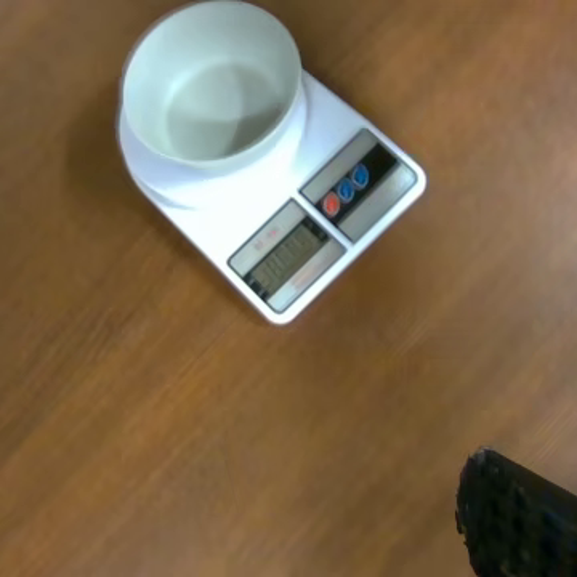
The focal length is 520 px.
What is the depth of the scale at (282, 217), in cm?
38.7
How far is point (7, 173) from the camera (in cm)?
45.9
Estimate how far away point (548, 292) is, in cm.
35.1
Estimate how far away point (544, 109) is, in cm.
37.7
